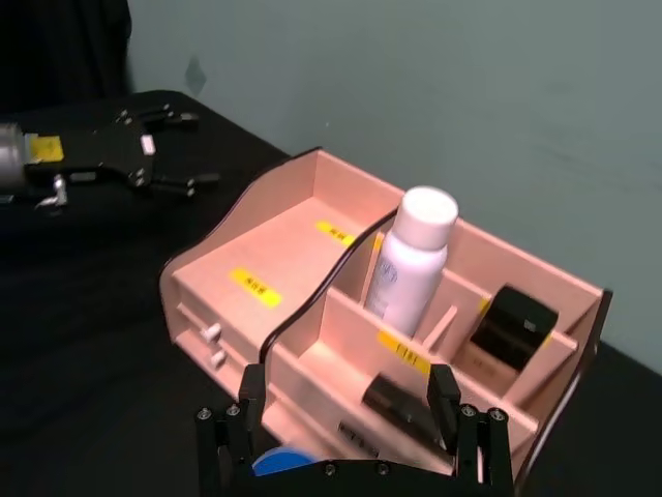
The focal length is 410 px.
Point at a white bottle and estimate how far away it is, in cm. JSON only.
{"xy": [405, 280], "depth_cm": 26.2}
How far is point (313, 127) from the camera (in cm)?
62.4
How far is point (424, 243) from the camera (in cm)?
24.8
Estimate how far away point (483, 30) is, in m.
0.408
